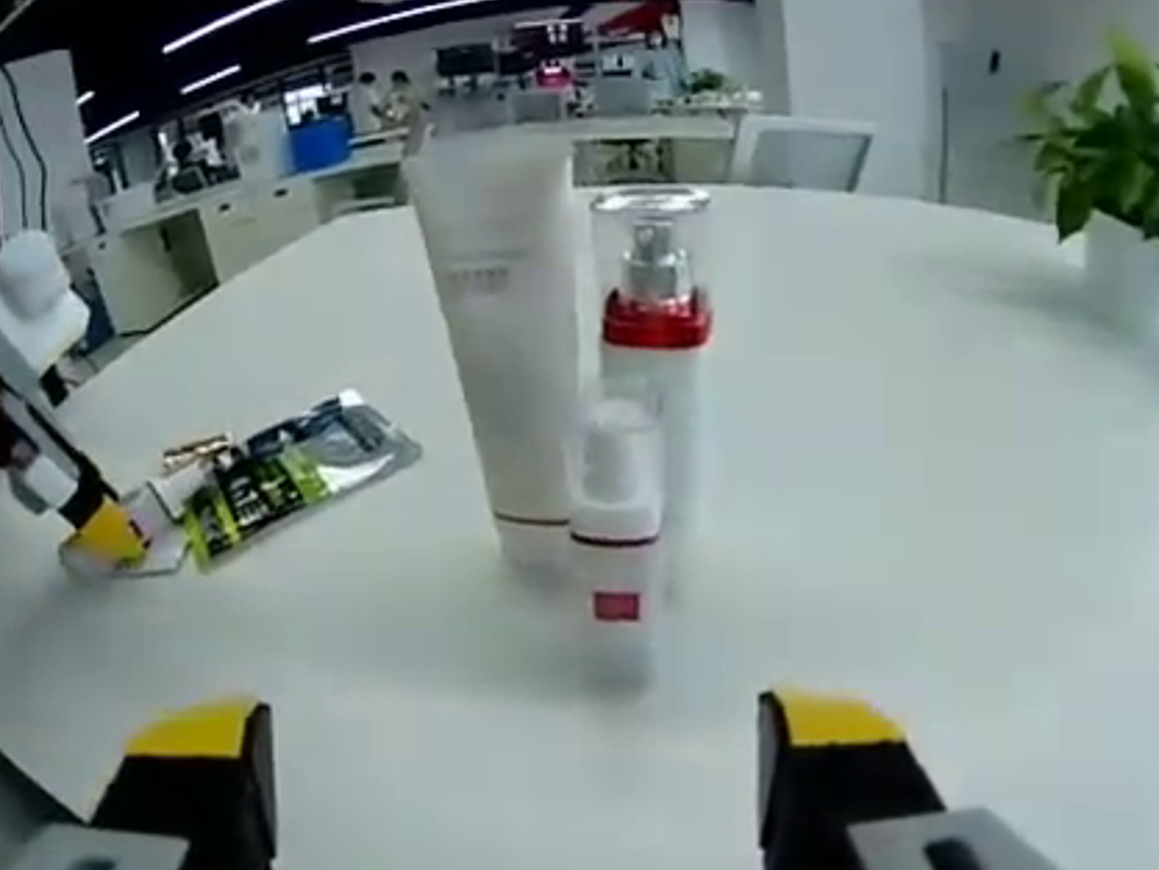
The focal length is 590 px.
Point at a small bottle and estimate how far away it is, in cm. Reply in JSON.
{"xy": [615, 512], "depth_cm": 16.6}
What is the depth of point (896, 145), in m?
1.993
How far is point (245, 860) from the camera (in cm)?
6.6
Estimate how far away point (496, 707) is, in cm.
21.5
